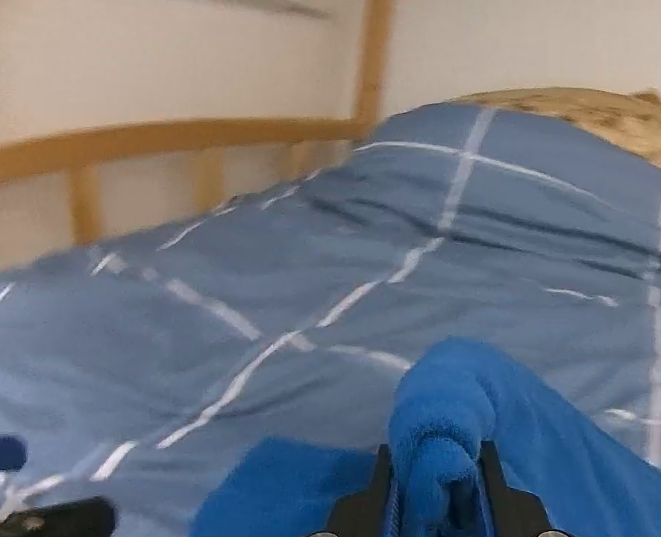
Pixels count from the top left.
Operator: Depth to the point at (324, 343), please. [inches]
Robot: 15.9 in
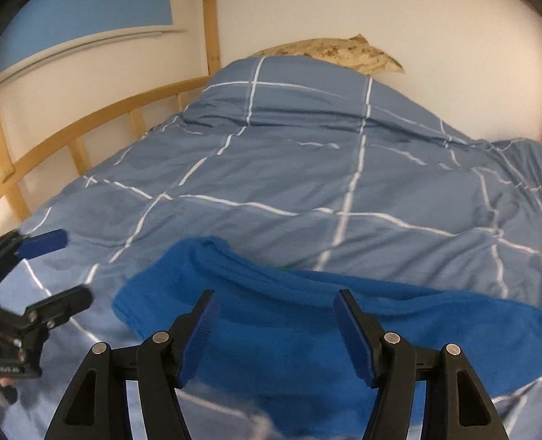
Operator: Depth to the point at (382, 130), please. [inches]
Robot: 22.7 in
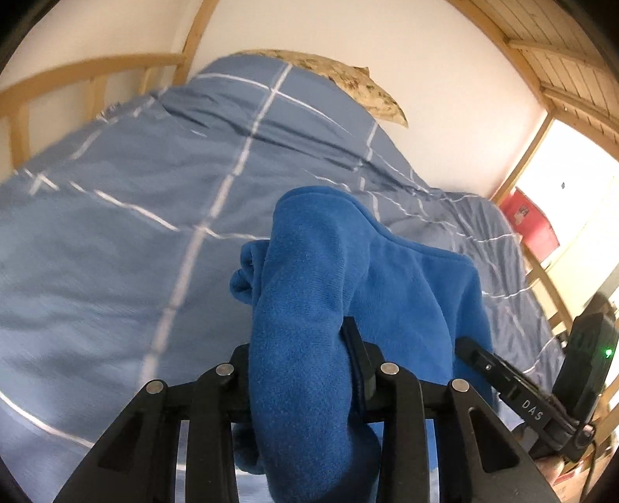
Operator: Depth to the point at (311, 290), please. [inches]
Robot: 3.5 in
